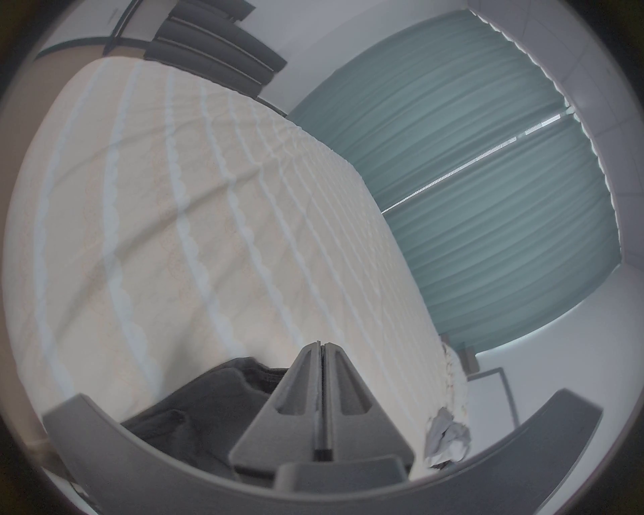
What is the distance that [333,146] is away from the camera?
1.582m

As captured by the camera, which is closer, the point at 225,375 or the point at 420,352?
the point at 225,375

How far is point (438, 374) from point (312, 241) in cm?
100.2

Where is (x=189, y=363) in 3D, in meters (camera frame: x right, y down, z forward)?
(-0.110, 0.089, 0.109)

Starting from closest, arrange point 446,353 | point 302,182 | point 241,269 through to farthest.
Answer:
point 241,269, point 302,182, point 446,353

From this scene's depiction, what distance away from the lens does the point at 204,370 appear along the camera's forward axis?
0.380 feet

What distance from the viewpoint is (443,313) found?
1.400 metres

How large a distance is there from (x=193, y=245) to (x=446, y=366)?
4.997 ft

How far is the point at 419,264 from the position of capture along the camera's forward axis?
1435mm

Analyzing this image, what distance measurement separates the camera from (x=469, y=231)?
3.829ft

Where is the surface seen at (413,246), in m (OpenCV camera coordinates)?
(0.816, -0.099, 1.430)

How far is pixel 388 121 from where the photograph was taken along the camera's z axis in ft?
4.154

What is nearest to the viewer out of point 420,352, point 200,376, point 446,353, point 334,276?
point 200,376

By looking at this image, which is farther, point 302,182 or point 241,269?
point 302,182

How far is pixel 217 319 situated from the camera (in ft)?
0.481

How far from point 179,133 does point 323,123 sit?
6.167 feet

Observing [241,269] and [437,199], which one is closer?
[241,269]

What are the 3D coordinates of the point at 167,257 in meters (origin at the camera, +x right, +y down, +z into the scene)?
(-0.143, 0.000, 0.129)

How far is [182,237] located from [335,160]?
85.2 cm

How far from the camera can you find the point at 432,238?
1338mm

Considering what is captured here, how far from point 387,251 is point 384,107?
1.460 meters

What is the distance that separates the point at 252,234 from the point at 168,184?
121mm

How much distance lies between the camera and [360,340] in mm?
309
